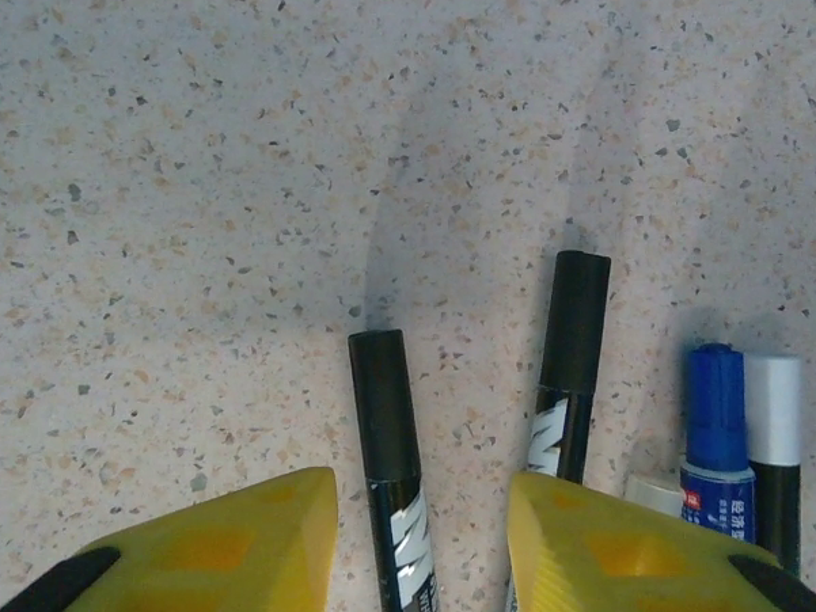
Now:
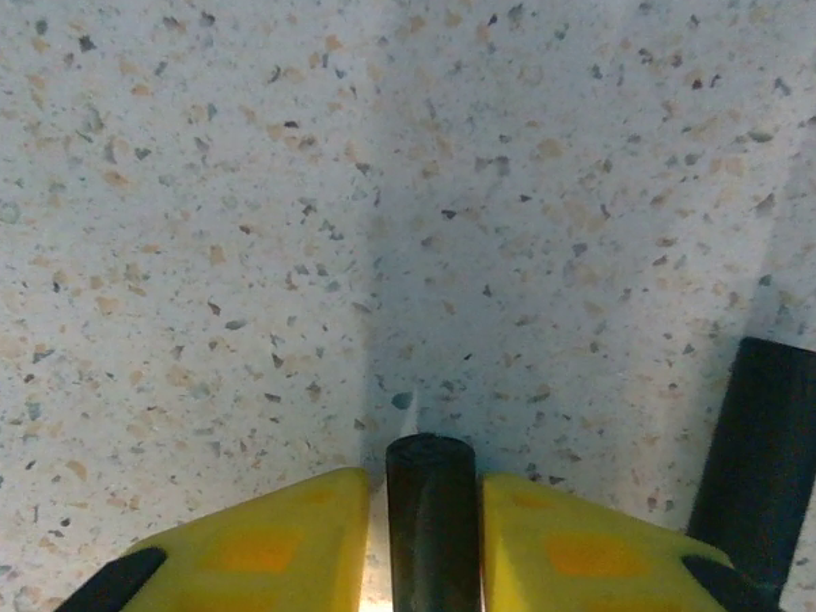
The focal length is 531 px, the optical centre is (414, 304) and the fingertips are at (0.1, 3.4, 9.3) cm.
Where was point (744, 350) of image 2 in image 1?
[558, 260]
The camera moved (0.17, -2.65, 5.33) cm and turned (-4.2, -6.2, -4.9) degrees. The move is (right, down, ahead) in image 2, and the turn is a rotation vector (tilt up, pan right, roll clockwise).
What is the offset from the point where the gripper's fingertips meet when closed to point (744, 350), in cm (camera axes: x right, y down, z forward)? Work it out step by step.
Match in image 1: (558, 260)
Lens distortion: small
Without the rotation = (558, 260) rotated by (4.2, 6.2, 4.9) degrees = (628, 234)
Parallax in x = 628 - 744 = -116 px
Pixels from centre = 628 - 414 = 214 px
Depth = (focal length · move right - pixels from centre · move ahead) / parallax = (531 · 0.17 - 214 · 5.33) / (-116) = (90.27 - 1140.62) / (-116) = -1050.35 / (-116) = 9.1 cm
Right of the camera = (x - centre x) · depth / focal length = (744 - 414) · 9.1 / 531 = 5.7 cm
Down from the camera = (y - centre y) · depth / focal length = (350 - 304) · 9.1 / 531 = 0.8 cm
Offset = (right, down, depth) - fingertips = (5.7, 0.8, 9.1) - (0.1, 3.4, 9.3) = (5.6, -2.6, -0.2) cm
Between the fingers? no
